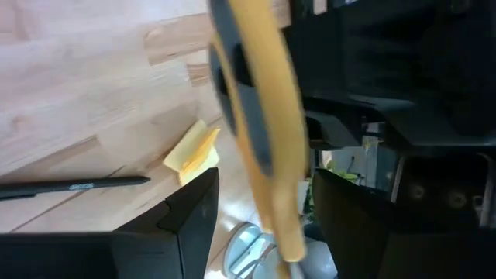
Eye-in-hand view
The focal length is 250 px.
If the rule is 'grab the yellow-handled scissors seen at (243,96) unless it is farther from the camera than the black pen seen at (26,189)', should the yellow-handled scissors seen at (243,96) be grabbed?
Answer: yes
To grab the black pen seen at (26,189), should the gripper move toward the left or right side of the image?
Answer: left
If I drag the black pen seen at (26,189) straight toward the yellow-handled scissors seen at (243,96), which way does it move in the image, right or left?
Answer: right
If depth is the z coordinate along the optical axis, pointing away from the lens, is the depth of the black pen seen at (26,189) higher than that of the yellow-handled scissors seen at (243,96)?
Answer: yes
